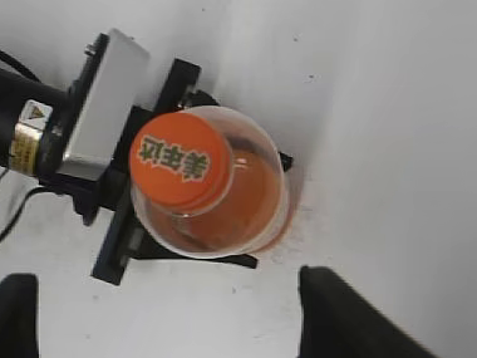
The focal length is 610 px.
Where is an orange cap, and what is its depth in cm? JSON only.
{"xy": [181, 160], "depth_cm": 18.2}
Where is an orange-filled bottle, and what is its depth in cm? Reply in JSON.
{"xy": [206, 172], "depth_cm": 18.1}
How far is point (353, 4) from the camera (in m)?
0.411
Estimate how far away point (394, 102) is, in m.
0.399
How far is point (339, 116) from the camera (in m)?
0.406
